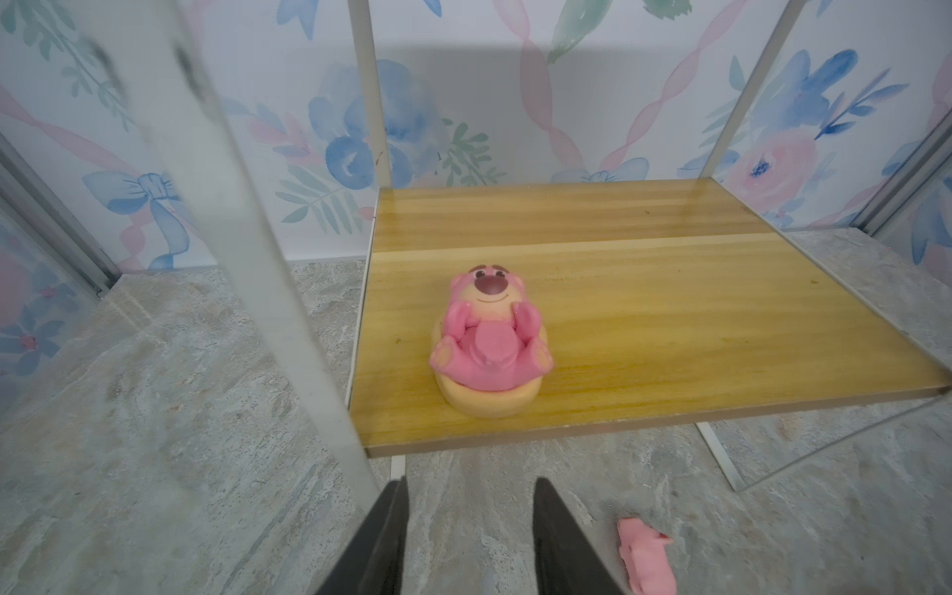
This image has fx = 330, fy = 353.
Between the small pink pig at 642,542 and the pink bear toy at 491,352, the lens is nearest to the pink bear toy.
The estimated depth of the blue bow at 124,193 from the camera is 39.5cm.
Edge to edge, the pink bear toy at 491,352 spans 4.2cm.
